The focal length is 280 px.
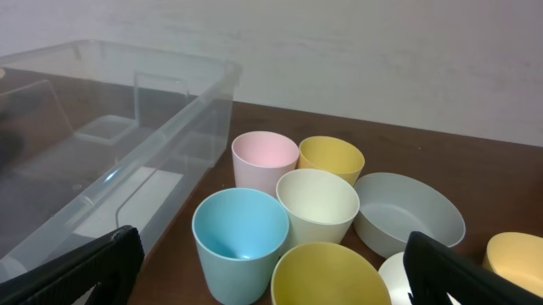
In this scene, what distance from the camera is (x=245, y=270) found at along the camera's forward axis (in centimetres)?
20.0

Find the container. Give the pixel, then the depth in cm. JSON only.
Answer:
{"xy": [127, 161], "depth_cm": 18.4}

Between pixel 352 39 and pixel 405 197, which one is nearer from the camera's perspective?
pixel 405 197

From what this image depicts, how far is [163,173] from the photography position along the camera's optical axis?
0.253 m

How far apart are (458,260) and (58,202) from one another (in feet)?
1.271

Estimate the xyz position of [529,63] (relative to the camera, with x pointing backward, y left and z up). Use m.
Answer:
(-0.507, -0.482, 0.162)

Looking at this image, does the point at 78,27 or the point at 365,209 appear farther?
the point at 78,27

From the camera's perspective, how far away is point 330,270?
21.0cm

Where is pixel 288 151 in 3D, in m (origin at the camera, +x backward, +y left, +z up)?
(-0.333, -0.023, 0.000)

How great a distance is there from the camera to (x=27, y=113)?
0.357 metres

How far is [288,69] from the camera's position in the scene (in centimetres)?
57.3

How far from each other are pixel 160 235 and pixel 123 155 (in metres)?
0.170

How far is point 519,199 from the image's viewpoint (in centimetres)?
41.6

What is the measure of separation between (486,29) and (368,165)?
13.08 inches

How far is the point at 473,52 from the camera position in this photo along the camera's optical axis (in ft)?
1.669

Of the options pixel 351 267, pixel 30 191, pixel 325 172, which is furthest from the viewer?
pixel 30 191

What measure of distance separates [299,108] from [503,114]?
0.416 metres

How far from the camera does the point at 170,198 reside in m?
0.291

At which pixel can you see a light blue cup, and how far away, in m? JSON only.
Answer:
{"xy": [240, 236], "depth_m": 0.276}
